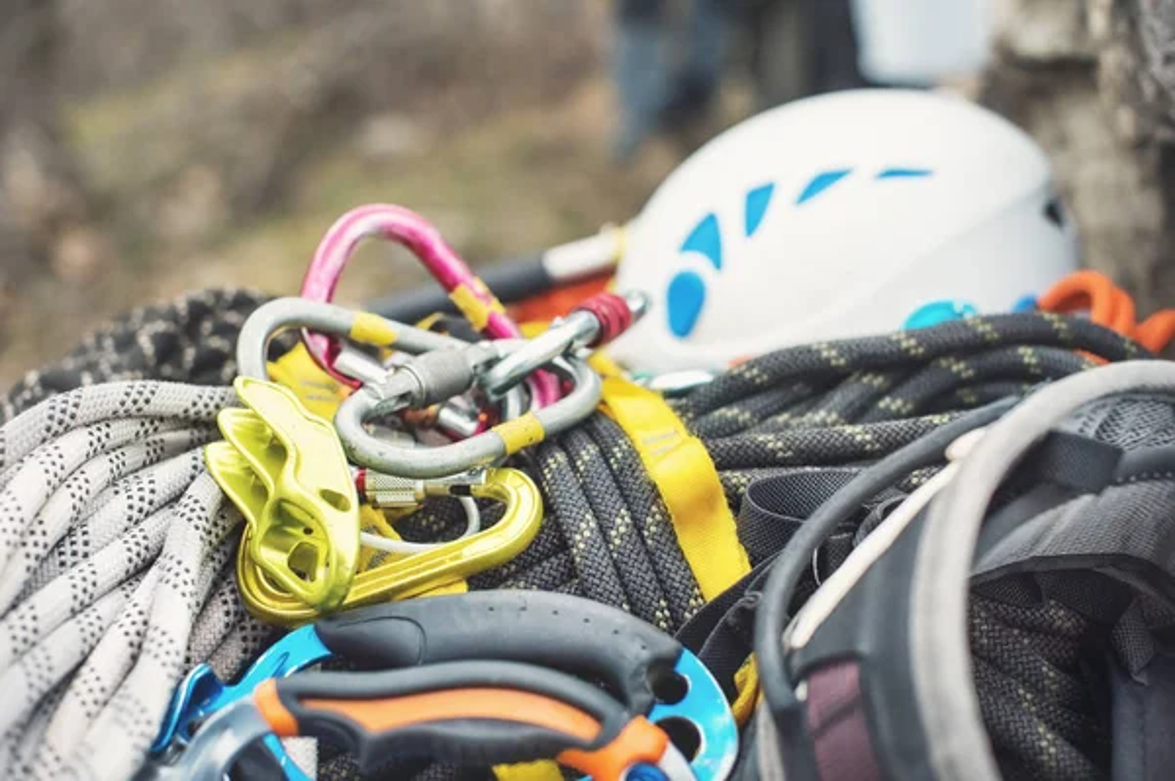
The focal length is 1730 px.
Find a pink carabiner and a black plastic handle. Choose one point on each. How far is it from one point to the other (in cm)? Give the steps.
Pink carabiner: at (433, 263), depth ≈ 71.9 cm
Black plastic handle: at (512, 639), depth ≈ 56.0 cm
Offset across the image ≈ 13.9 cm
Depth offset = 71.9 - 56.0 = 15.9 cm
Straight-line distance = √(offset across the image² + depth offset²) = √(13.9² + 15.9²) = 21.1 cm
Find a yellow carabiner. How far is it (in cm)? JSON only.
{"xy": [414, 566], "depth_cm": 58.6}
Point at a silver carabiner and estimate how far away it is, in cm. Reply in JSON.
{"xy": [363, 335], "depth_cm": 65.3}
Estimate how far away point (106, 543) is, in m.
0.579
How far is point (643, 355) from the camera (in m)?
0.840
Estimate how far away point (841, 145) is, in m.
0.821
